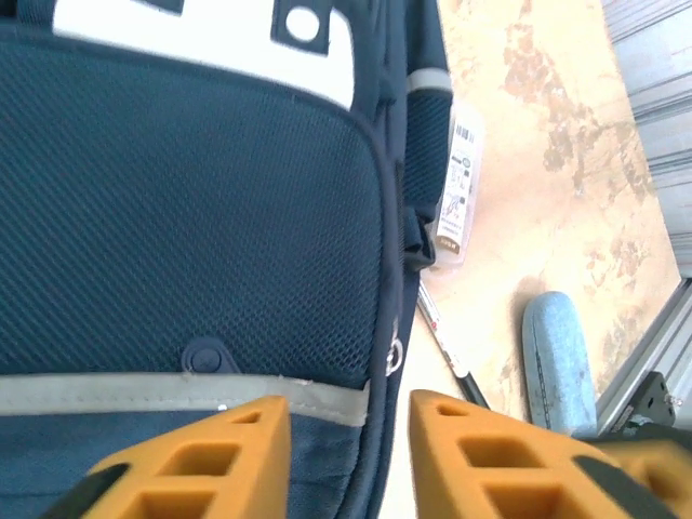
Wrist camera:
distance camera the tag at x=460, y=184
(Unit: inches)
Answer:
Approximately 12.2 in.
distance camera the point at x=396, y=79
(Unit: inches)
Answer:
Approximately 8.3 in.
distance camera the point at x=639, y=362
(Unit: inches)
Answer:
Approximately 18.8 in.
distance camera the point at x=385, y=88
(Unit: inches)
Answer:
Approximately 7.7 in.
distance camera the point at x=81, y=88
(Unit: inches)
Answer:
Approximately 5.1 in.
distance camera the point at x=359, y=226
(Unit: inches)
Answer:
Approximately 6.0 in.
